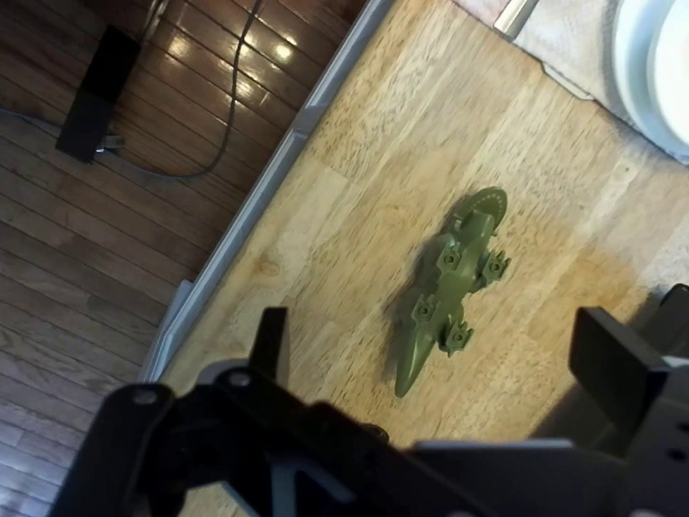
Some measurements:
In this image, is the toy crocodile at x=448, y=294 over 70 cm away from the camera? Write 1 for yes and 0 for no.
0
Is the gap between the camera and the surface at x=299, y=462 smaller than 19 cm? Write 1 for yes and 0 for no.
1
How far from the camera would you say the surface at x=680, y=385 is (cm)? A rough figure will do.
11
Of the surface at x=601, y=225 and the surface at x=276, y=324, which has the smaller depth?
surface at x=276, y=324
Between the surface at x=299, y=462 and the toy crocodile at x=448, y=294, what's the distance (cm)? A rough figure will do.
29
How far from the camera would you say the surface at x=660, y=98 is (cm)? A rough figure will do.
37
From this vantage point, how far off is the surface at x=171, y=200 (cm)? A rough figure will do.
126
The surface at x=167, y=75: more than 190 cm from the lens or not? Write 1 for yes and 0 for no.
0
